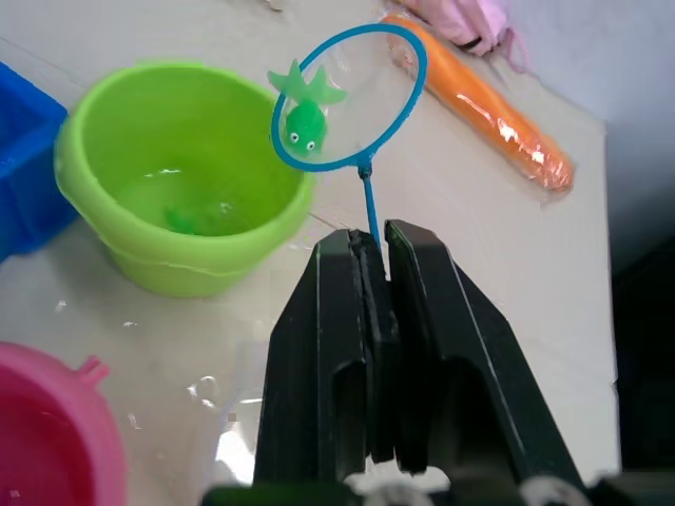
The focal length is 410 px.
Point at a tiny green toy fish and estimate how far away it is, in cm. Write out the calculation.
Pixel: (306, 131)
Endpoints: (290, 111), (345, 96)
Span in the image = sqrt((345 - 290)**2 + (111 - 96)**2) = 57 px
True span ~ 2.5 cm
Depth = focal length * true span / span in the image = 410 * 2.5 / 57 = 18.0 cm
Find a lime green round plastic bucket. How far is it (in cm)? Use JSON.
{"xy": [170, 166], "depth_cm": 26.0}
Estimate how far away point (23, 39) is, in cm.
29.5
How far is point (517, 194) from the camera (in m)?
0.441
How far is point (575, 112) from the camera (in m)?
0.617
